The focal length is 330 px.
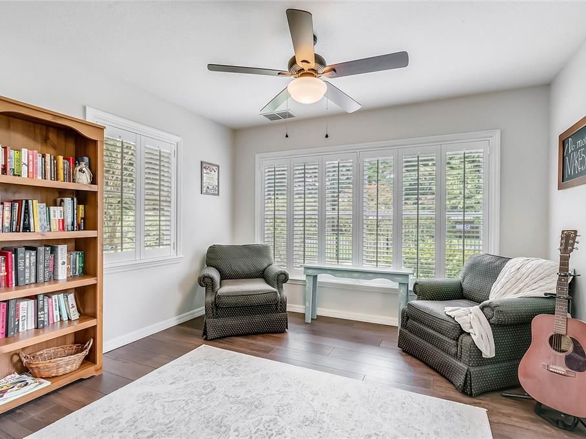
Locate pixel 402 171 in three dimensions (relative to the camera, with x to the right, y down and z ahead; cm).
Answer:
(129, -56, 383)

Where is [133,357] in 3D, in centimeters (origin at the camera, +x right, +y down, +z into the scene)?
(-144, 125, 296)

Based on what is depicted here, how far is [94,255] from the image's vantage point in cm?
269

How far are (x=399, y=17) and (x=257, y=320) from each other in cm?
299

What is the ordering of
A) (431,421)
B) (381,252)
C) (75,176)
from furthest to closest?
(381,252) → (75,176) → (431,421)

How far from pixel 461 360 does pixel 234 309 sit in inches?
84.2

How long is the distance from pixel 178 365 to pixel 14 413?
1050 millimetres

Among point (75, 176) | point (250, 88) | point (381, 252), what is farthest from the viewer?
point (381, 252)

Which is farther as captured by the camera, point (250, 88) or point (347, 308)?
point (347, 308)

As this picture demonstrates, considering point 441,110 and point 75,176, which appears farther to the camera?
point 441,110

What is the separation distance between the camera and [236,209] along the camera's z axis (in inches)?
193

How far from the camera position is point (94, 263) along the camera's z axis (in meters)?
2.69

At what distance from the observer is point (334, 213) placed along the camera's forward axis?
422 cm

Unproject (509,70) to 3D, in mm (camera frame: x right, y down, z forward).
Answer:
(1920, -1322, 2889)

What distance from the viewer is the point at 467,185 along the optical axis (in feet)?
11.5

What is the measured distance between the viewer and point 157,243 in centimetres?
369

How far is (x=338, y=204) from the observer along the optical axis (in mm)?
4192

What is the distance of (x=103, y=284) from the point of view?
2.95 m

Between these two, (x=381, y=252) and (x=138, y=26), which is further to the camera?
(x=381, y=252)

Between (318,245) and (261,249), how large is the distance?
75 centimetres

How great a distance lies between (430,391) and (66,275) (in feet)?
9.56

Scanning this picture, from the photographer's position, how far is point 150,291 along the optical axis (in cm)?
358

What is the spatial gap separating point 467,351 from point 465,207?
1.72 metres
